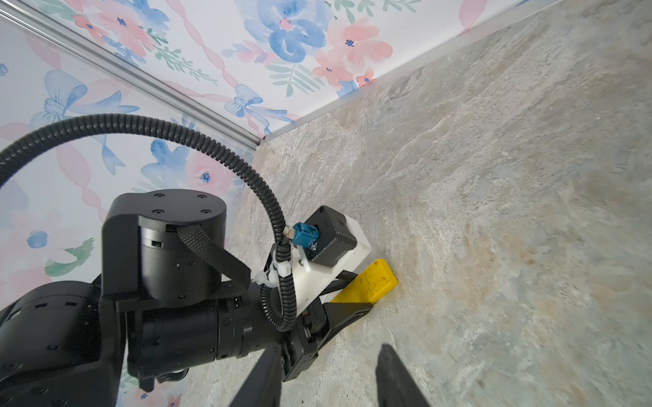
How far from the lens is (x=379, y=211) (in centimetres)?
33.4

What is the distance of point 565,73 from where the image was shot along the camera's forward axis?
8.86 inches

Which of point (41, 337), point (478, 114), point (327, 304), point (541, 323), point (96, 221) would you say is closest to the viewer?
point (41, 337)

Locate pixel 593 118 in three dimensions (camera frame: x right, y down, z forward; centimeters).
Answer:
(20.4, -6.0, 20.1)

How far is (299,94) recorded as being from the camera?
549 millimetres

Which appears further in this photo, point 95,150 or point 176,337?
point 95,150

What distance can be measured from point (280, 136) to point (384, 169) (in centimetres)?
36.4

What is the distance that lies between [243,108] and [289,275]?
1.863 ft

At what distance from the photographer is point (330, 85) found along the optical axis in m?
0.499

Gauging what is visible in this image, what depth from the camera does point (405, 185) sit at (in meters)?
0.315

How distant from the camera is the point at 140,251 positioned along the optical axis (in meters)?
0.164

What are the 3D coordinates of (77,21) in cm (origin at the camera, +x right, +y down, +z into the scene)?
(-47.4, -32.6, 52.7)

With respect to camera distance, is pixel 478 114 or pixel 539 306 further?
pixel 478 114

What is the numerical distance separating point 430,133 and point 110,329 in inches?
12.88

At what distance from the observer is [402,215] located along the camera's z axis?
0.306m

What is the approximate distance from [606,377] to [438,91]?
282 millimetres

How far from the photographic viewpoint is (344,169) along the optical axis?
0.416m

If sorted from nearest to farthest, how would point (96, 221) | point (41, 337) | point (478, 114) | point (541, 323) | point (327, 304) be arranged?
point (41, 337), point (541, 323), point (327, 304), point (478, 114), point (96, 221)

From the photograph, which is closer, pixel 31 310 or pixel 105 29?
pixel 31 310

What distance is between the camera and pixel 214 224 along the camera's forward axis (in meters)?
0.173

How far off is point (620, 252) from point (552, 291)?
4.4cm

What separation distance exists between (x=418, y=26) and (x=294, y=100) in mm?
289

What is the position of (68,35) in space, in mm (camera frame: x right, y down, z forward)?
(-516, -315, 553)
